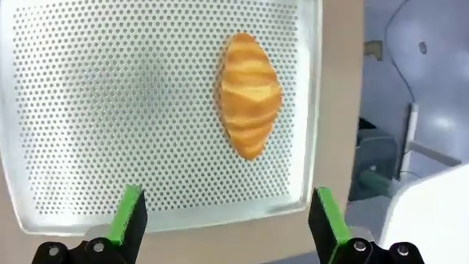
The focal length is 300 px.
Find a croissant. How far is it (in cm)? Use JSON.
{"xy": [250, 94], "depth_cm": 30.7}
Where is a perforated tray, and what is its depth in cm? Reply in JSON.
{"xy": [88, 71], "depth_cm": 30.3}
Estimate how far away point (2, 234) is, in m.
0.304
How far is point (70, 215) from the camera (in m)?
0.326
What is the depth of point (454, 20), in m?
1.616
